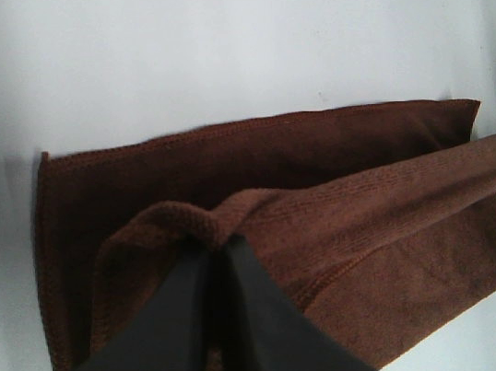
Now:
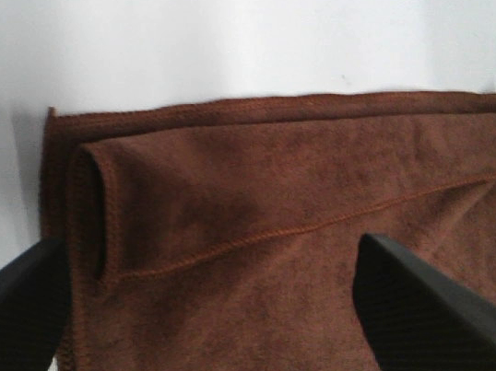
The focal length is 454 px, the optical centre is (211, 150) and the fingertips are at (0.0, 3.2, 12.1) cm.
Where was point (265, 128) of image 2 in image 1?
[247, 150]
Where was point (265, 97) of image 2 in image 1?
[245, 120]
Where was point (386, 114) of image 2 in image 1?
[355, 128]
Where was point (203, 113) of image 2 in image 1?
[189, 142]
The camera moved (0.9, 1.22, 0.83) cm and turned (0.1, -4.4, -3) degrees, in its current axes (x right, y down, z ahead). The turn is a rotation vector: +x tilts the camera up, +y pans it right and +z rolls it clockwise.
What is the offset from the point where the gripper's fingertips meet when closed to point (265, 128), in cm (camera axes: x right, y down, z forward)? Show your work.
Same point in image 1: (247, 150)
Lens distortion: small
With the camera's turn undone = (247, 150) rotated by (-0.1, 4.4, 3) degrees = (282, 154)
Parallax in y = 154 - 128 = 26 px
Pixels from centre = 154 - 150 = 4 px
Depth = (focal length * move down - pixels from centre * move ahead) / parallax = (454 * 1.22 - 4 * 0.83) / 26 = (553.88 - 3.32) / 26 = 550.56 / 26 = 21.2 cm
Right of the camera = (x - centre x) * depth / focal length = (265 - 211) * 21.2 / 454 = 2.5 cm
Down from the camera = (y - centre y) * depth / focal length = (128 - 150) * 21.2 / 454 = -1.0 cm
Offset = (right, down, depth) - fingertips = (2.5, -1.0, 21.2) - (0.0, 3.2, 12.1) = (2.5, -4.2, 9.1) cm
Between the fingers? no
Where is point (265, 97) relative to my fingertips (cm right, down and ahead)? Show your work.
Same point in image 1: (245, 120)
Lens distortion: small
With the camera's turn undone = (245, 120) rotated by (-0.1, 4.4, 3) degrees = (282, 123)
Parallax in y = 123 - 97 = 26 px
Pixels from centre = 123 - 150 = -27 px
Depth = (focal length * move down - pixels from centre * move ahead) / parallax = (454 * 1.22 - (-27) * 0.83) / 26 = (553.88 - (-22.41)) / 26 = 576.29 / 26 = 22.2 cm
Right of the camera = (x - centre x) * depth / focal length = (265 - 211) * 22.2 / 454 = 2.6 cm
Down from the camera = (y - centre y) * depth / focal length = (97 - 150) * 22.2 / 454 = -2.6 cm
Offset = (right, down, depth) - fingertips = (2.6, -2.6, 22.2) - (0.0, 3.2, 12.1) = (2.6, -5.8, 10.1) cm
Between the fingers? no
